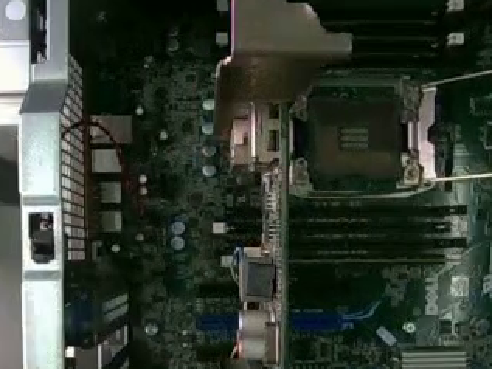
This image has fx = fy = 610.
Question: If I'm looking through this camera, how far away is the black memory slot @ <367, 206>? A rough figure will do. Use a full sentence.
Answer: The black memory slot @ <367, 206> sits 0.39 m from the camera.

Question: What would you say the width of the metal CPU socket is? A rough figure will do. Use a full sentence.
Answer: The breadth of the metal CPU socket is about 0.06 m.

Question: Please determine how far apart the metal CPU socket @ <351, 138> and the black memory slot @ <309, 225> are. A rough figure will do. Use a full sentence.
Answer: The straight-line distance between the metal CPU socket @ <351, 138> and the black memory slot @ <309, 225> is 0.06 m.

